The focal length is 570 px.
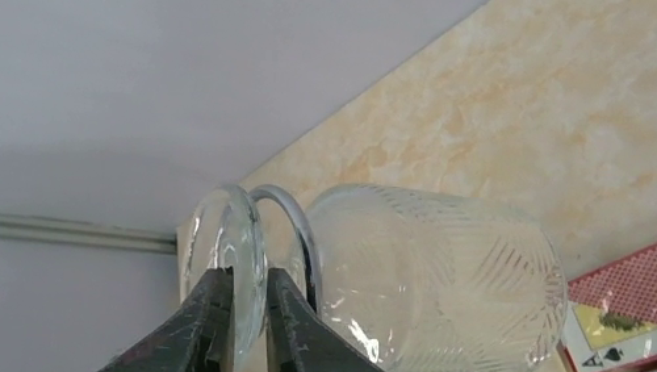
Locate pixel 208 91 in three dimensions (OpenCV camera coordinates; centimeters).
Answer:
(-13.1, -10.2, 60.6)

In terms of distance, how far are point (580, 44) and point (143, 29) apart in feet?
1.194

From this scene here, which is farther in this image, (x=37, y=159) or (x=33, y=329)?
(x=33, y=329)

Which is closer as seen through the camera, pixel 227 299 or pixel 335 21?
pixel 227 299

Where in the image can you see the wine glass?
[435, 283]

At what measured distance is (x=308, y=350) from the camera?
90 millimetres

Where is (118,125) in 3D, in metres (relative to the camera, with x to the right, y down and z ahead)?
(-0.243, -0.070, 0.637)

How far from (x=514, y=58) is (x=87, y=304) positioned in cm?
70.2

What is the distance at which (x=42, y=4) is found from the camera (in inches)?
17.81

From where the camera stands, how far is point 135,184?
0.777 meters

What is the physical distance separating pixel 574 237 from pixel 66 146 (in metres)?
0.549

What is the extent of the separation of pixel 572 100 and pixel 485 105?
0.078 metres

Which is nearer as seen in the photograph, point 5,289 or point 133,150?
point 133,150

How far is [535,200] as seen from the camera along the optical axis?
1.546 ft

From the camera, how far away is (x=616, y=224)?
421 millimetres

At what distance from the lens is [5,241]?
2.640 ft

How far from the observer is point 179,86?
0.588 m

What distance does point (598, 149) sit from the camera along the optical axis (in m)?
0.441
